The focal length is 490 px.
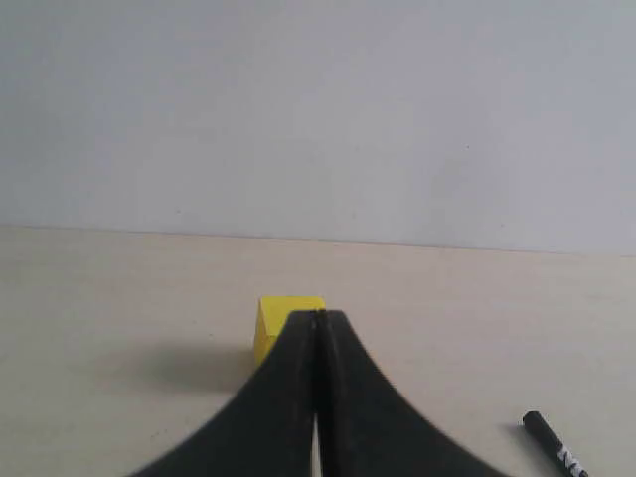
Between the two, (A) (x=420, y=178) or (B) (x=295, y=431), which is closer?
(B) (x=295, y=431)

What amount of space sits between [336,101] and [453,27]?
18.0 centimetres

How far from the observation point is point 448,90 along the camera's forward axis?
26.85 inches

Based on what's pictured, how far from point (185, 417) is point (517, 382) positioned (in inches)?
12.37

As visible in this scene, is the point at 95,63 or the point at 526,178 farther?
the point at 526,178

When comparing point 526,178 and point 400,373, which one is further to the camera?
point 526,178

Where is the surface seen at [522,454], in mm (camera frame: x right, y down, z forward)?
(165, 191, 397)

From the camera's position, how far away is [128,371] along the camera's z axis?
0.42m

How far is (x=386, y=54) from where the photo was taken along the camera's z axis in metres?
0.65

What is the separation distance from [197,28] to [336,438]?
604 millimetres

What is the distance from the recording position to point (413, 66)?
660 mm

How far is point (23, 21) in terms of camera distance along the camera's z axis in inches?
22.13

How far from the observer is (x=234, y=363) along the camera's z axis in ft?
1.48

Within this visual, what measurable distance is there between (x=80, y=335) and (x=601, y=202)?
0.77 m

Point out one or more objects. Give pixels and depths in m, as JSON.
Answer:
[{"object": "yellow cube", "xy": [273, 320], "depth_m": 0.416}, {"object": "marker", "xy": [556, 448], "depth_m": 0.392}]

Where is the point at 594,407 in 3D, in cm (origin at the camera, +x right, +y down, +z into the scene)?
(26.1, 17.9, 46.3)

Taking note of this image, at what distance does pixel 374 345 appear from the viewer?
1.652 ft

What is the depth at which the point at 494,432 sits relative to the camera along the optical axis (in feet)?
1.36
